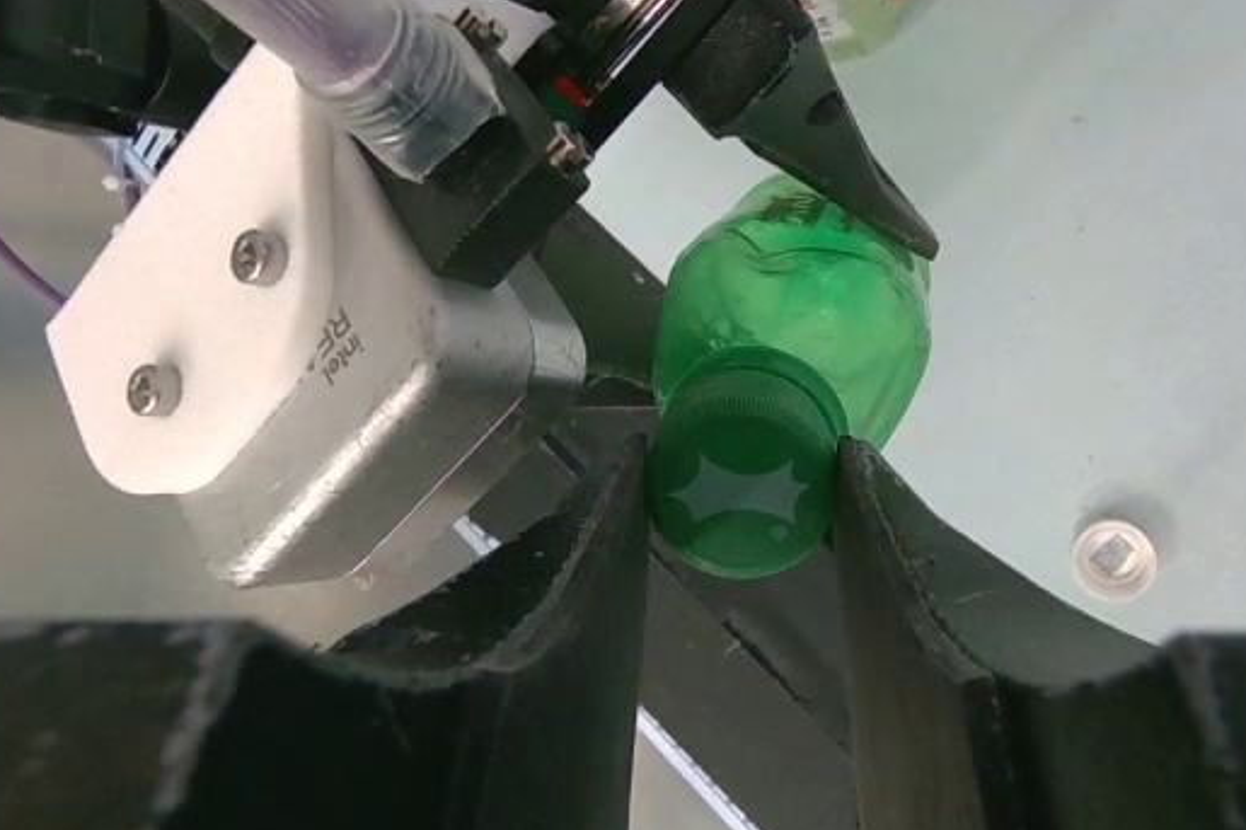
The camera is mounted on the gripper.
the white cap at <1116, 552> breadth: 3.2 cm
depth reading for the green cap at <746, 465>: 13.5 cm
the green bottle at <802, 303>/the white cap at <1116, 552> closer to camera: The green bottle
